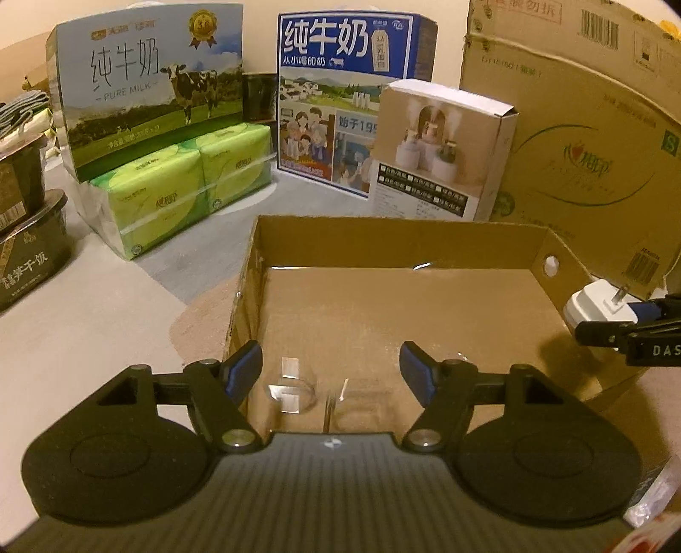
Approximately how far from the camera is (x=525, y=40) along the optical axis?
262 mm

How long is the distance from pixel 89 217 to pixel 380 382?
428mm

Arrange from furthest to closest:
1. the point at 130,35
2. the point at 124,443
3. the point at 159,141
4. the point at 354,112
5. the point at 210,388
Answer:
the point at 354,112
the point at 159,141
the point at 130,35
the point at 210,388
the point at 124,443

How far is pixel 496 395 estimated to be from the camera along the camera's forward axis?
0.273 feet

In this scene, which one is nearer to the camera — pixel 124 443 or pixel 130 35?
pixel 124 443

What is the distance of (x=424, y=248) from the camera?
32.1cm

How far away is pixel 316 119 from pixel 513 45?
30.8cm

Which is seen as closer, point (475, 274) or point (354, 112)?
point (475, 274)

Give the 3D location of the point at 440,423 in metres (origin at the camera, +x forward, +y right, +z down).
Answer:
(0.064, 0.025, 0.036)

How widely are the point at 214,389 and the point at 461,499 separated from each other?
68 mm

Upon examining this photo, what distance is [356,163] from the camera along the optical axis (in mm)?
449

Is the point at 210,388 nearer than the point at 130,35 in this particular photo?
Yes

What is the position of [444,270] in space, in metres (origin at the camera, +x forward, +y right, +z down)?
(0.341, 0.126, 0.001)

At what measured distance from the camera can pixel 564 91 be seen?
10.52 inches

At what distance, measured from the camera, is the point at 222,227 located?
385 millimetres

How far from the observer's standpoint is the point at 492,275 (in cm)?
33.9

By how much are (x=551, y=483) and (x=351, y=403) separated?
0.621 feet

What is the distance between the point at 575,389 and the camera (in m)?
0.219

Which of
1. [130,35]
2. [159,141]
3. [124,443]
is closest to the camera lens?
[124,443]

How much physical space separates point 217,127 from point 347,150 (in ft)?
0.649

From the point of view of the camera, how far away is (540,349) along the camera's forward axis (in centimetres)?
25.7

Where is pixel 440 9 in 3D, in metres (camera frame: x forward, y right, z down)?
(0.691, 0.335, -0.806)

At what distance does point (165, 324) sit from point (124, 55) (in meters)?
0.310
